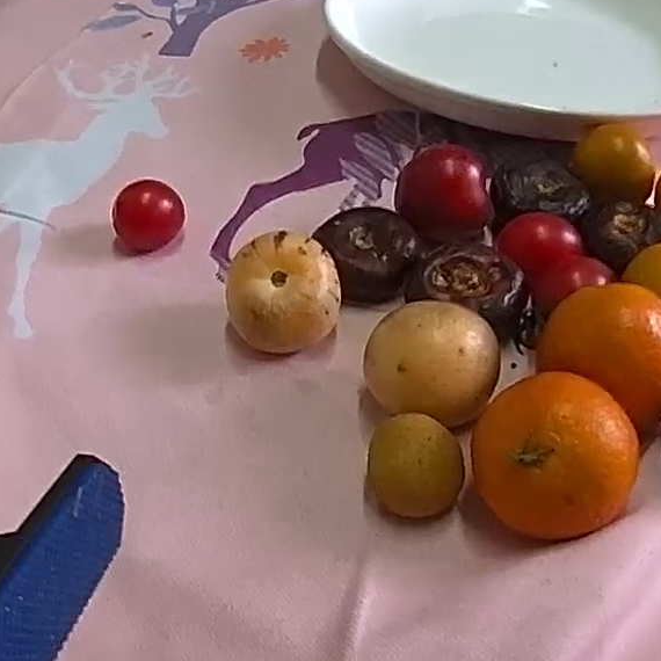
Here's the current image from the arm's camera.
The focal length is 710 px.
<question>Placing a thin print of this photo face up on a lightbox and looking down, which side would the red tomato at column 444, row 200 appear on: left or right?
A. right
B. left</question>
<answer>A. right</answer>
<question>Reading this photo left to right like a line of text, which comes first, the red tomato at column 444, row 200 or the round tan fruit at column 283, row 283?
A. the round tan fruit
B. the red tomato</question>
<answer>A. the round tan fruit</answer>
<question>If this photo were printed on thin paper and held up to a light, would the round tan fruit at column 283, row 283 look to the right or left of the cherry tomato at column 147, row 216 when seen from the front?
A. left
B. right</question>
<answer>B. right</answer>
<question>If this photo were rotated 90 degrees counterclockwise, would the cherry tomato at column 147, row 216 end up nearer the top or bottom?
A. top
B. bottom</question>
<answer>B. bottom</answer>
